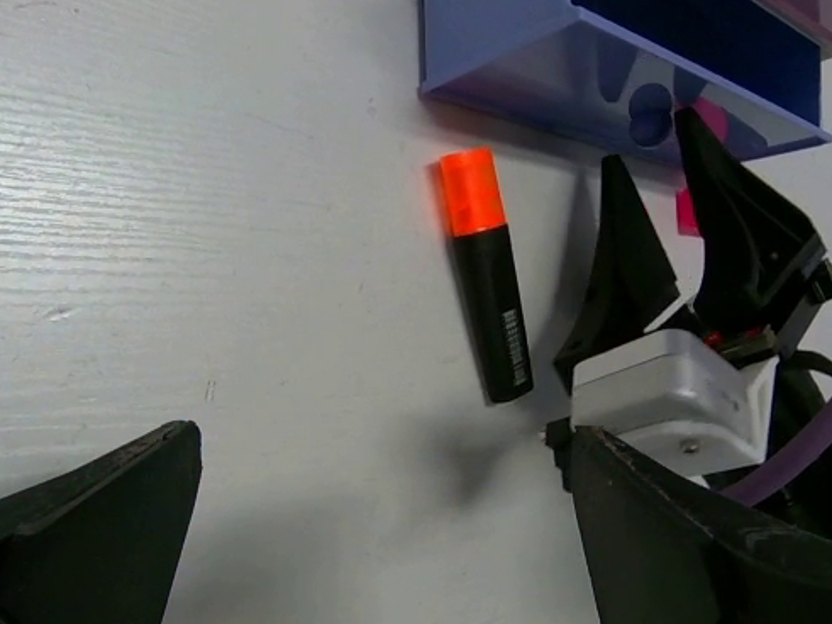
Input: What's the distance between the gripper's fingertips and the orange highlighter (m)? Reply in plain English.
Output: The distance from the fingertips to the orange highlighter is 0.139 meters.
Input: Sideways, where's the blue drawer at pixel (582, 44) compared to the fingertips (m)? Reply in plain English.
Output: The TCP must translate sideways to align with the blue drawer, by 0.064 meters right.
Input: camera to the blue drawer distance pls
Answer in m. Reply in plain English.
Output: The camera depth at the blue drawer is 0.224 meters.
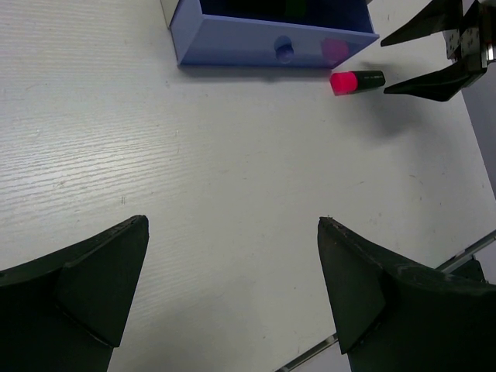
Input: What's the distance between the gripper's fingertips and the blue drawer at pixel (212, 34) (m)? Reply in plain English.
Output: The distance from the fingertips to the blue drawer is 0.195 meters.
